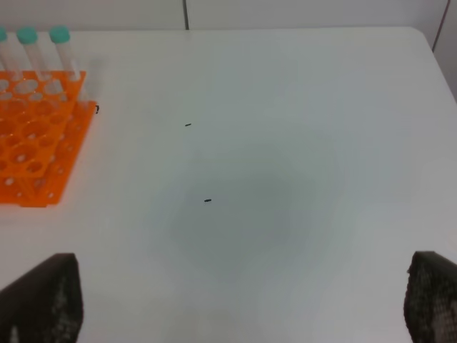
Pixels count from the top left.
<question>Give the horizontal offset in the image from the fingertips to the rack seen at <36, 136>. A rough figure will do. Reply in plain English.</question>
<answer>About 8 in to the left.</answer>
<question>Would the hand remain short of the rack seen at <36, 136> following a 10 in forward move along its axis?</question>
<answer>yes</answer>
